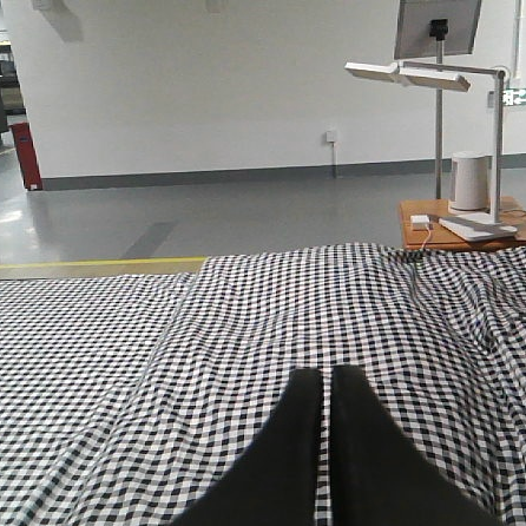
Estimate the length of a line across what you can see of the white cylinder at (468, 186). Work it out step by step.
True span ≈ 18.6 cm
Edge pixels: (468, 210), (470, 151)
Apparent span = √((470 - 468)² + (210 - 151)²) = 59 px
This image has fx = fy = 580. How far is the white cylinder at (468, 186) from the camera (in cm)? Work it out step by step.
Distance = focal length × true span / apparent span = 580 × 18.6 / 59 = 182.8 cm
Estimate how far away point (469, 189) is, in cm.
183.9
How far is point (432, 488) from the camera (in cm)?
7.4
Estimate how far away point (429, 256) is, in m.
1.45
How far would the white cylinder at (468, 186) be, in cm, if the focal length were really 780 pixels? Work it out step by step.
Distance = focal length × true span / apparent span = 780 × 18.6 / 59 = 245.9 cm
